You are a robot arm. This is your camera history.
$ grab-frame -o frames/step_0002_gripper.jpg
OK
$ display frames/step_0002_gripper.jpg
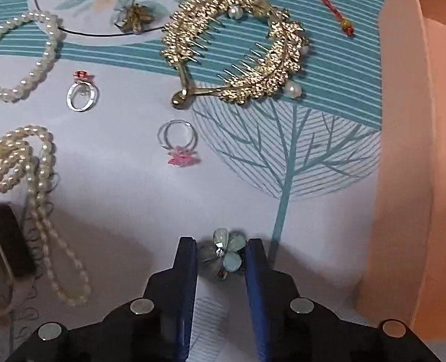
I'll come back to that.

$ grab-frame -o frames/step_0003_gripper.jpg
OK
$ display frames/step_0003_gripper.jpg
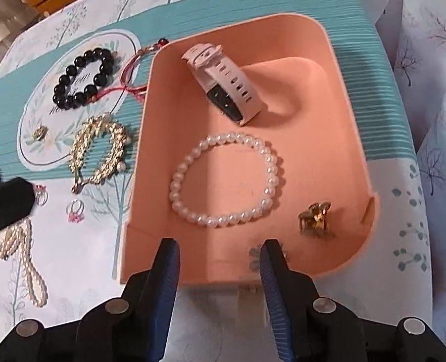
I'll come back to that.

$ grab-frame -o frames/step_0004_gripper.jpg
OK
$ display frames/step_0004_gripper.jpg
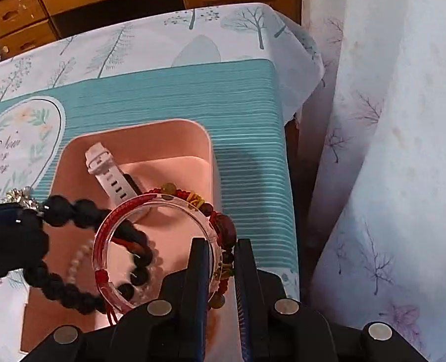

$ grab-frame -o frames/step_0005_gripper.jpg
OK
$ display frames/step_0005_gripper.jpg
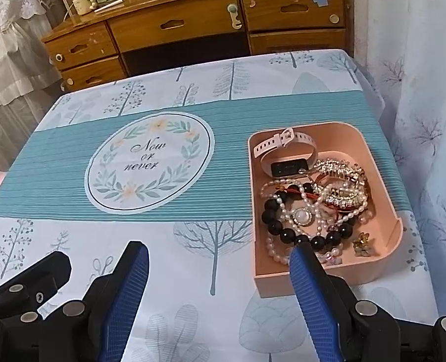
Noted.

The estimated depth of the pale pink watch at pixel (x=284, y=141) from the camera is 31.6 cm.
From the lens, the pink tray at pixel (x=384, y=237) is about 26.9 cm away.
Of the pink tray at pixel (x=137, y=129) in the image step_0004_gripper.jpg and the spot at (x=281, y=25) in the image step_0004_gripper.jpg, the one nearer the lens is the pink tray at pixel (x=137, y=129) in the image step_0004_gripper.jpg.
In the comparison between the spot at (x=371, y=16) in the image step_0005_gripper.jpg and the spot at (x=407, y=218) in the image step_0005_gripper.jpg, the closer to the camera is the spot at (x=407, y=218) in the image step_0005_gripper.jpg.
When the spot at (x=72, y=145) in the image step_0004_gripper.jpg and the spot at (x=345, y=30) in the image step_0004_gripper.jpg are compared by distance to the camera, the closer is the spot at (x=72, y=145) in the image step_0004_gripper.jpg.
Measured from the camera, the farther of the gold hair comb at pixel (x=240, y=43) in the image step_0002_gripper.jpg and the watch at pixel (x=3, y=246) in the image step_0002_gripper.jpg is the gold hair comb.
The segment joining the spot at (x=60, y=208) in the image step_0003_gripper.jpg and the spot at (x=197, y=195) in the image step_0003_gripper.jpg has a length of 14.4 cm.
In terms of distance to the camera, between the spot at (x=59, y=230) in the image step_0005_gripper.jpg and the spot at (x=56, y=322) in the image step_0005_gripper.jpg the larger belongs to the spot at (x=59, y=230) in the image step_0005_gripper.jpg.
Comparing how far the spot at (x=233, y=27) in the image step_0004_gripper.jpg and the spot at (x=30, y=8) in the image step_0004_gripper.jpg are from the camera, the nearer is the spot at (x=233, y=27) in the image step_0004_gripper.jpg.
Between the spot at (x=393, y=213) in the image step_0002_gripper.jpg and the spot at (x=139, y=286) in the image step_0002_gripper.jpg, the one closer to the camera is the spot at (x=393, y=213) in the image step_0002_gripper.jpg.
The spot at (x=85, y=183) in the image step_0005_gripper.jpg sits 43.0 cm from the camera.
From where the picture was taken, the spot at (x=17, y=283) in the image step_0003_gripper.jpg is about 24.4 cm away.
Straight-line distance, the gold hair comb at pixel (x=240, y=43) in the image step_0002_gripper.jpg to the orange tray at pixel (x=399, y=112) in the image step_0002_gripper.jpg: 8.6 cm.
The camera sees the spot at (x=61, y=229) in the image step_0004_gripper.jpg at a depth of 21.4 cm.
